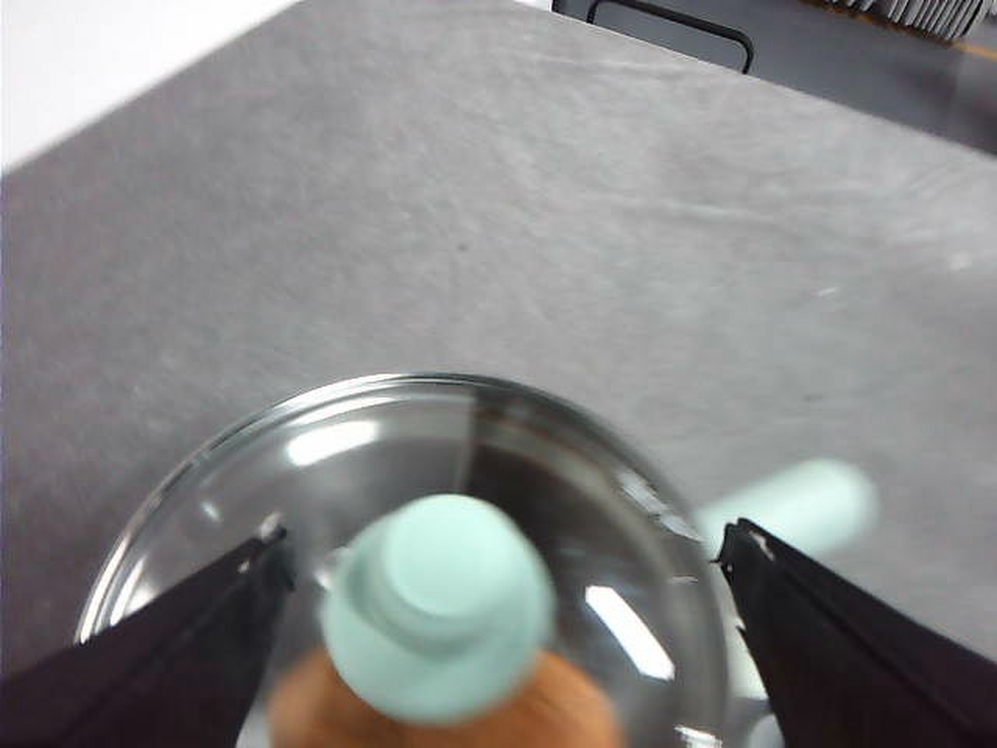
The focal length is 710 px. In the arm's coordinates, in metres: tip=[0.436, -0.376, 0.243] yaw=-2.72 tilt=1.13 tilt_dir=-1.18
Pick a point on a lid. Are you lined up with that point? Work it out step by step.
Lid: at (410, 546)
Going straight down, the gripper lands at: (507, 621)
Gap right in the picture ≈ -0.020 m
Gap up in the picture ≈ 0.008 m
Picture right, in the arm's axes = (cos(yaw), sin(yaw)) = (cos(-2.72), sin(-2.72)) = (-0.912, -0.409)
Picture up, in the arm's axes = (-sin(yaw), cos(yaw)) = (0.409, -0.912)
Move = gap right * picture right + gap up * picture up = -0.020 * (-0.912, -0.409) + 0.008 * (0.409, -0.912) = (0.022, 0.001) m
Goal = tip + move = (0.436, -0.376) + (0.022, 0.001) = (0.458, -0.375) m
Distance to move = sqrt(0.022^2 + 0.001^2) = 0.022 m
Lined up (within 0.02 m)? 0.022 >= 0.02, so no
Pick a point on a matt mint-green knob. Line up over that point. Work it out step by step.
Matt mint-green knob: at (441, 606)
Going straight down, the gripper lands at: (507, 621)
Gap right in the picture ≈ -0.013 m
Gap up in the picture ≈ -0.002 m
Picture right, in the arm's axes = (cos(yaw), sin(yaw)) = (cos(-2.72), sin(-2.72)) = (-0.912, -0.409)
Picture up, in the arm's axes = (-sin(yaw), cos(yaw)) = (0.409, -0.912)
Move = gap right * picture right + gap up * picture up = -0.013 * (-0.912, -0.409) + (-0.002) * (0.409, -0.912) = (0.011, 0.007) m
Goal = tip + move = (0.436, -0.376) + (0.011, 0.007) = (0.447, -0.369) m
Distance to move = sqrt(0.011^2 + 0.007^2) = 0.013 m
Lined up before moving (within 0.02 m)? 0.013 < 0.02, so yes
